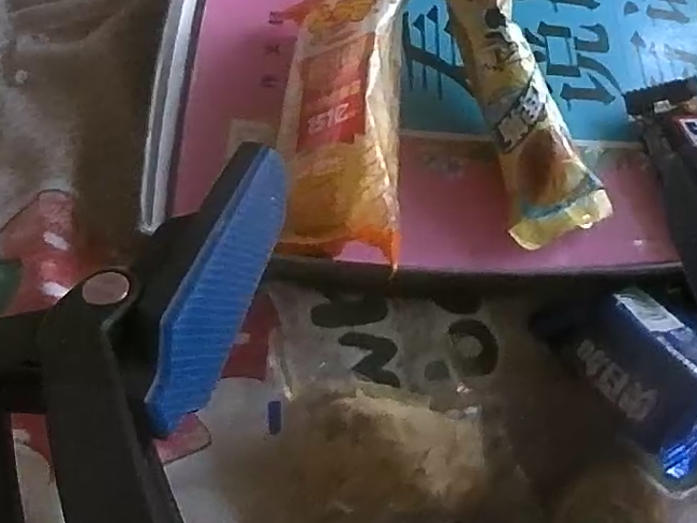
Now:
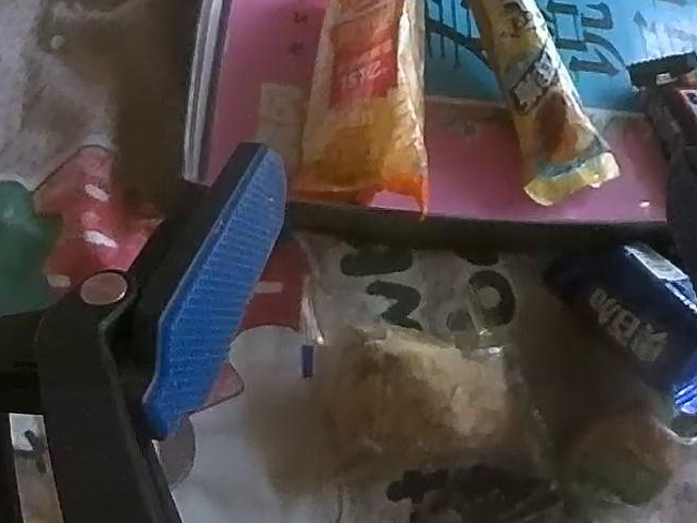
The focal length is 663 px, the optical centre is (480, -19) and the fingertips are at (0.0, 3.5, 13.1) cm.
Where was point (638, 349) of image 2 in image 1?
[627, 406]
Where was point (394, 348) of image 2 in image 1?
[364, 407]
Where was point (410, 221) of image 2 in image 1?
[381, 274]
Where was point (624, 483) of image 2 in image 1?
out of view
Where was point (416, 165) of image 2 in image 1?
[385, 218]
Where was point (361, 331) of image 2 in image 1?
[330, 389]
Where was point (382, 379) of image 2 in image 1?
[351, 440]
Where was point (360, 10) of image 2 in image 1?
[331, 43]
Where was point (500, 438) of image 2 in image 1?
[477, 499]
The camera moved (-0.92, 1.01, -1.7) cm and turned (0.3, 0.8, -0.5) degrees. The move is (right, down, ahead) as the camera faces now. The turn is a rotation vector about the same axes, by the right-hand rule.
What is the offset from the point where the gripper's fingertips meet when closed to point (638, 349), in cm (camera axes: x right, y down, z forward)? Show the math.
In image 1: (627, 406)
Lens distortion: too large to triangulate
Estimated depth ~ 17.1 cm
Right of the camera ~ 4.7 cm
Down from the camera ~ 10.9 cm
Offset = (right, down, depth) - fingertips = (4.7, 10.9, 17.1) - (0.0, 3.5, 13.1) = (4.7, 7.4, 4.0) cm
Is that point where the fingertips would close? no
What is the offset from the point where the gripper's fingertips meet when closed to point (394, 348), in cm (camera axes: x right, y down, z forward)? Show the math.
In image 1: (364, 407)
Lens distortion: too large to triangulate
Estimated depth ~ 15.5 cm
Right of the camera ~ -2.3 cm
Down from the camera ~ 9.7 cm
Offset = (right, down, depth) - fingertips = (-2.3, 9.7, 15.5) - (0.0, 3.5, 13.1) = (-2.3, 6.2, 2.4) cm
Is that point where the fingertips would close? no
